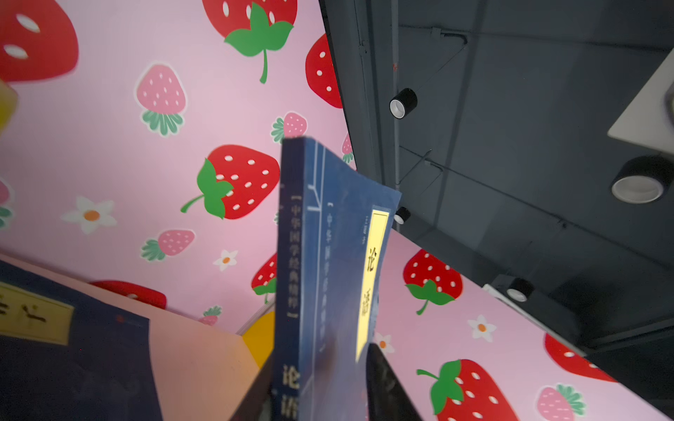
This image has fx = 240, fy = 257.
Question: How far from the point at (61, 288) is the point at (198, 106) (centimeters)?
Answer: Approximately 32.6 centimeters.

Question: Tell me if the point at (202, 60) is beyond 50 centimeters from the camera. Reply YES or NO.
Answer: NO.

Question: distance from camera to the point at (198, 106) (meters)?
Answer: Approximately 0.406 meters.

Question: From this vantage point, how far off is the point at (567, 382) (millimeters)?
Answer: Approximately 529 millimeters.

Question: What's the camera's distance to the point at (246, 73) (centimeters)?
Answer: Approximately 43.0 centimeters.

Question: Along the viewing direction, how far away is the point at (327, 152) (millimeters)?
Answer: Approximately 66 millimeters.

